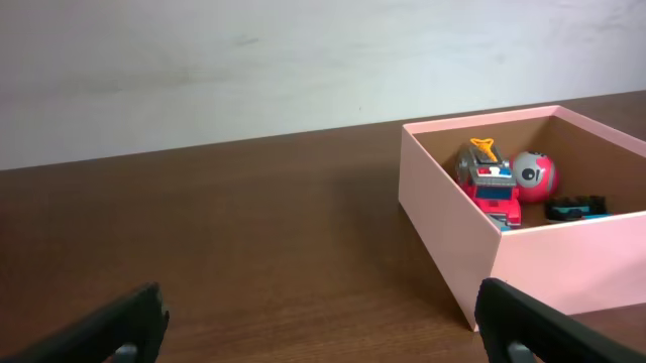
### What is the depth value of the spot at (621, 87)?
~66.1 cm

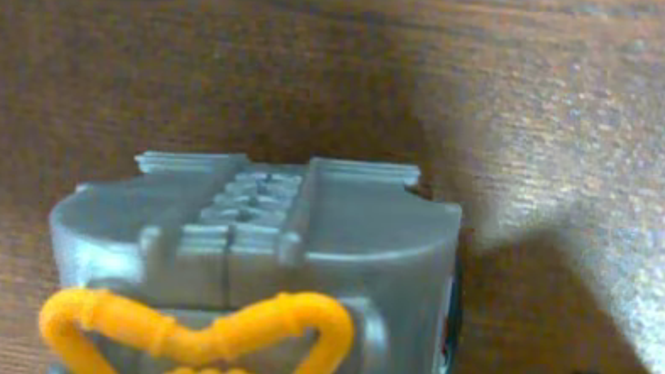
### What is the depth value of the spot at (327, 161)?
~11.1 cm

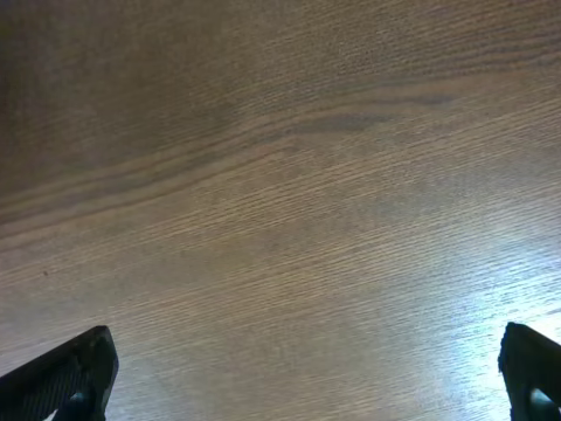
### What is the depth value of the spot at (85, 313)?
~26.8 cm

